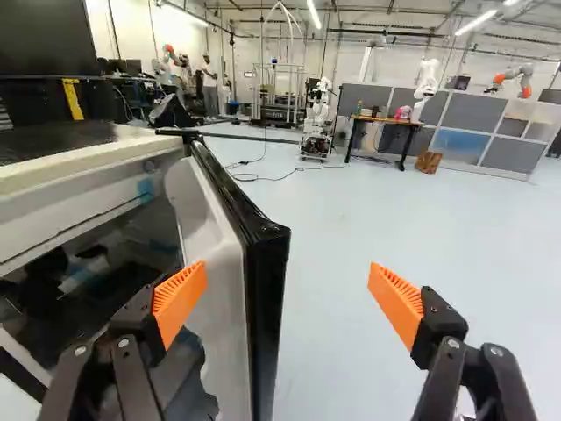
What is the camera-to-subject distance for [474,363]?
0.099 metres

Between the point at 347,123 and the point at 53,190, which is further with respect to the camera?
the point at 347,123

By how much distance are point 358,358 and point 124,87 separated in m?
6.559

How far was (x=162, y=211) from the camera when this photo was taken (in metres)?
0.645

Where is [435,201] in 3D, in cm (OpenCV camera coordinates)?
(172.1, -22.0, 245.7)

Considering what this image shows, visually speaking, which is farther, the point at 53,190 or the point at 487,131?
the point at 487,131

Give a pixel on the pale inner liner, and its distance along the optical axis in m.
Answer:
(214,281), 0.183 m

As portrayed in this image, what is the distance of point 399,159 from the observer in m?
3.776

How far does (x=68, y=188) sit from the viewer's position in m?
0.363

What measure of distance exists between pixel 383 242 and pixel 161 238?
1494 millimetres

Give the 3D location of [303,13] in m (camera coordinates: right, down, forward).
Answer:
(0.454, -6.604, 6.538)

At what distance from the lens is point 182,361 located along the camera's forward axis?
2.061 feet

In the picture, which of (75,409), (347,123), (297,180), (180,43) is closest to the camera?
(75,409)

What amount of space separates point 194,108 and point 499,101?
681.7 cm

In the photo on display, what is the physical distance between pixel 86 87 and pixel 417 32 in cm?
842.7

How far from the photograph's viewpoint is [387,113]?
3.445 meters

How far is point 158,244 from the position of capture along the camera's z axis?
707 millimetres

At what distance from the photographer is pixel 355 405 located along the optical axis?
2.386 ft
